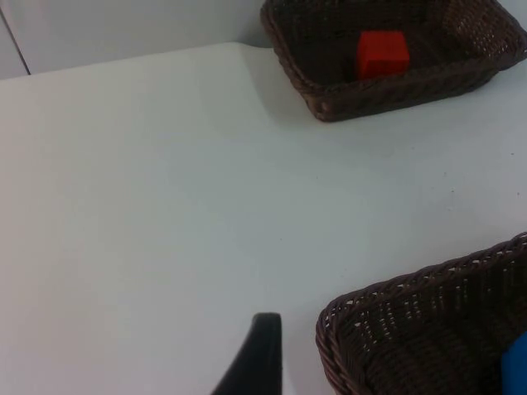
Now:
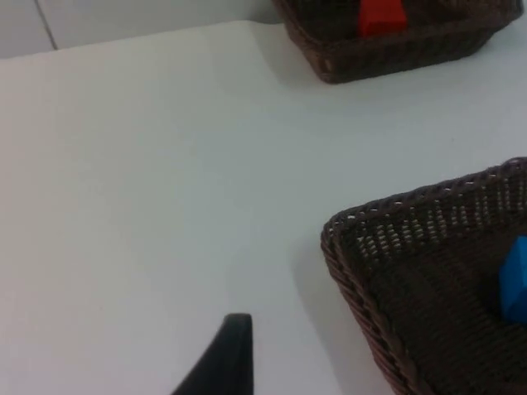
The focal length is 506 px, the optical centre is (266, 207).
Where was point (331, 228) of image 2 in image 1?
[327, 317]
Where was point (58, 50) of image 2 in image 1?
[32, 75]
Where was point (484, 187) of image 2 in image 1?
[490, 267]
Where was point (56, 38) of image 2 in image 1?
[28, 63]
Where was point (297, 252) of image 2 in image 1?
[290, 328]
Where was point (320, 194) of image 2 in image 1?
[314, 256]
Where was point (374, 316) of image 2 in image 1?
out of view
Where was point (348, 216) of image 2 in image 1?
[347, 302]
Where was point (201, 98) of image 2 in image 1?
[188, 136]
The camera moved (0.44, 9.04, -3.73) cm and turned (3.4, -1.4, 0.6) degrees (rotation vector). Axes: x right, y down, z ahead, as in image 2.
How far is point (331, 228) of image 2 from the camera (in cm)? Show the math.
Same point in image 1: (327, 317)
Lens distortion: small
With the camera's turn undone = (327, 317) rotated by (-3.4, 1.4, -0.6) degrees = (342, 349)
Disparity in y = 349 - 228 = 121 px
Pixels from centre = 349 - 207 = 142 px
Depth = (focal length * move down - pixels from centre * move ahead) / disparity = (506 * 9.04 - 142 * (-3.73)) / 121 = (4574.24 - (-529.66)) / 121 = 5103.9 / 121 = 42.2 cm
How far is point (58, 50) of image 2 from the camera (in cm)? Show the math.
Same point in image 1: (32, 75)
Lens distortion: small
With the camera's turn undone = (32, 75) rotated by (-3.4, 1.4, -0.6) degrees = (49, 110)
Disparity in y = 110 - 50 = 60 px
Pixels from centre = 110 - 207 = -97 px
Depth = (focal length * move down - pixels from centre * move ahead) / disparity = (506 * 9.04 - (-97) * (-3.73)) / 60 = (4574.24 - 361.81) / 60 = 4212.43 / 60 = 70.2 cm
